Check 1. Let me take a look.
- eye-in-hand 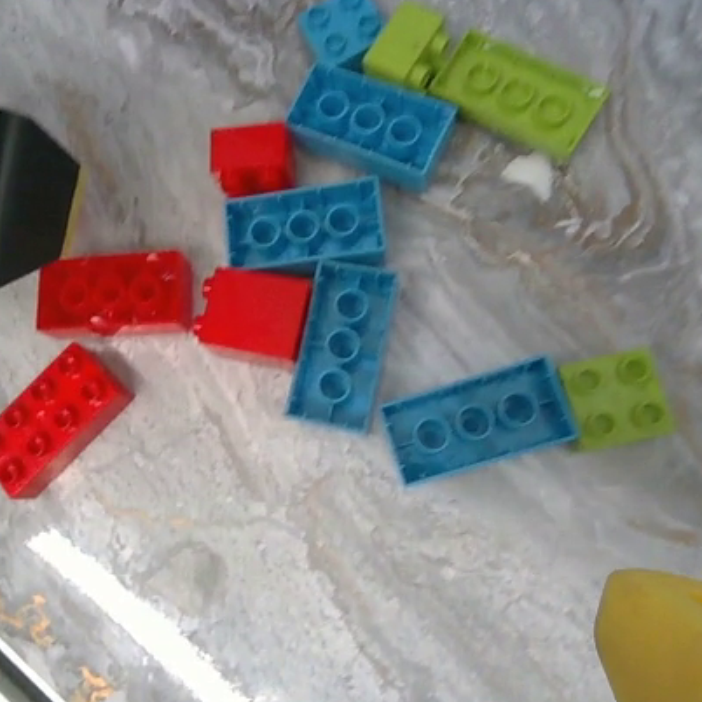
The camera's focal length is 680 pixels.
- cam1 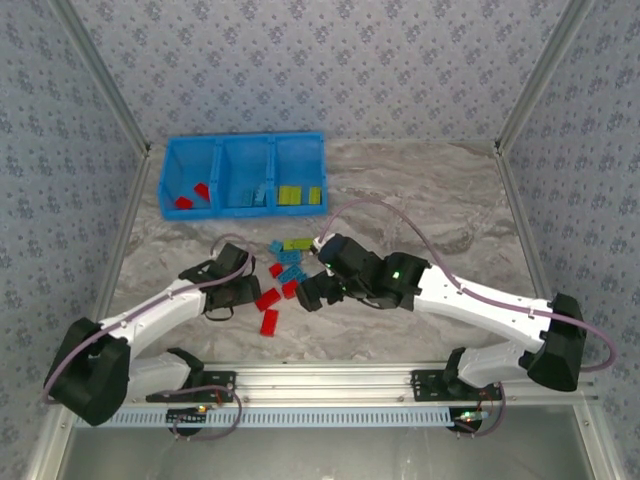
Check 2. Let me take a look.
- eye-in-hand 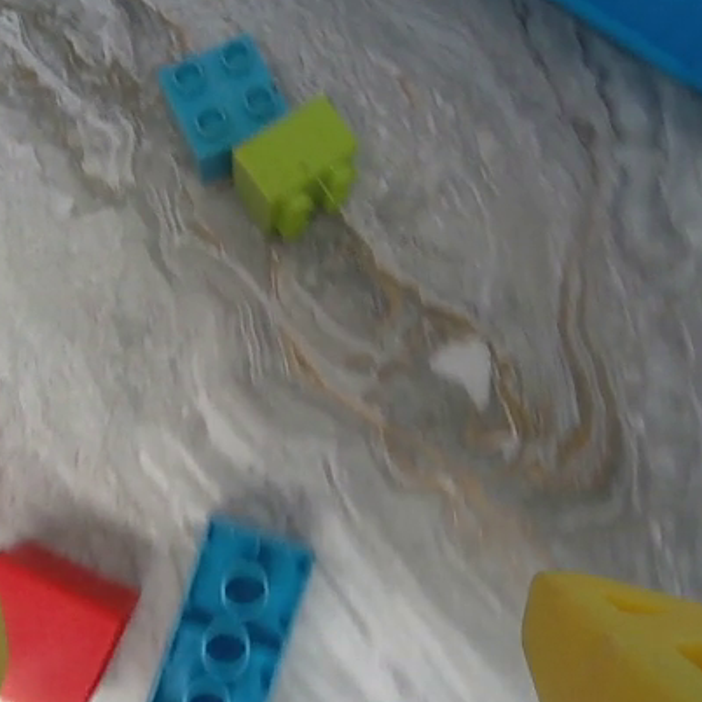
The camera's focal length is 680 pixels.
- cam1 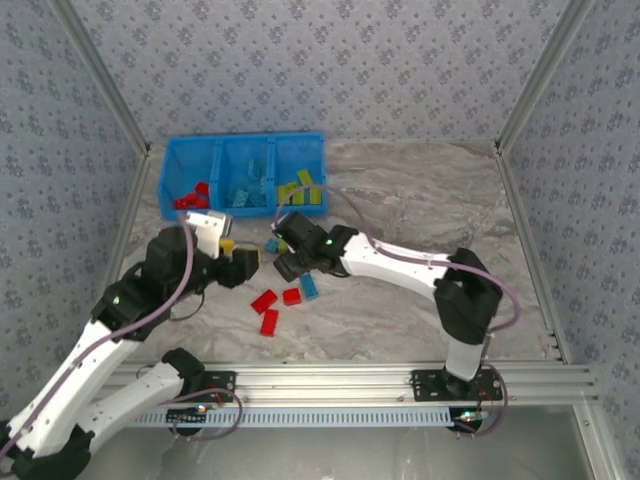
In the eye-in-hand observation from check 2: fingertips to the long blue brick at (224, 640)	0.10m
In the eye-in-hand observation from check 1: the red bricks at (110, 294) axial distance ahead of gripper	0.20m
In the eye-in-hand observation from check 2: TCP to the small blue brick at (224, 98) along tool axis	0.15m
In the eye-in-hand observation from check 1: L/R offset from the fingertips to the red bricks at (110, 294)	Left by 0.06m
